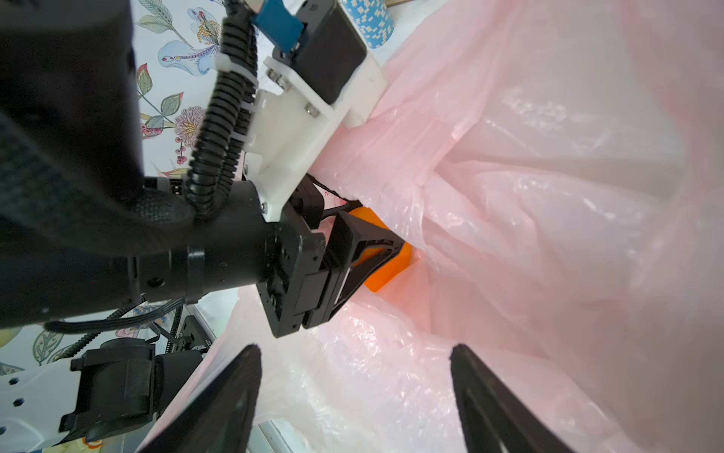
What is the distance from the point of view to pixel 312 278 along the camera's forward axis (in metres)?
0.13

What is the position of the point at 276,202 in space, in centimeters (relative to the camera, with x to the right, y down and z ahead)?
(-3.6, -0.5, 12.2)

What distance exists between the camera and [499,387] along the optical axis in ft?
0.23

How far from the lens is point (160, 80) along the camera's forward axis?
50.5cm

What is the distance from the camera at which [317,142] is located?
0.12 meters

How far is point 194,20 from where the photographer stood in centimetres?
51.7

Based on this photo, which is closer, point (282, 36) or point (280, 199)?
point (282, 36)

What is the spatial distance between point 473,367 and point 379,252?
84mm

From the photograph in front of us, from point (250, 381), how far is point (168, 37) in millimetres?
647

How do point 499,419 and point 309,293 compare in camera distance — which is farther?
point 309,293

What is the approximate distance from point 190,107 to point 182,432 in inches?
25.31

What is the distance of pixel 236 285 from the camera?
0.429ft

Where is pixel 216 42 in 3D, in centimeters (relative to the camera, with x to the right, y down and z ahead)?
(-29.9, -35.2, 55.5)

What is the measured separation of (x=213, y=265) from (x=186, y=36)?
605mm

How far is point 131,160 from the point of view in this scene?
0.263 ft

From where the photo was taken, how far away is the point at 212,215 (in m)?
0.11

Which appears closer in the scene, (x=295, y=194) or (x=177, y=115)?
(x=295, y=194)
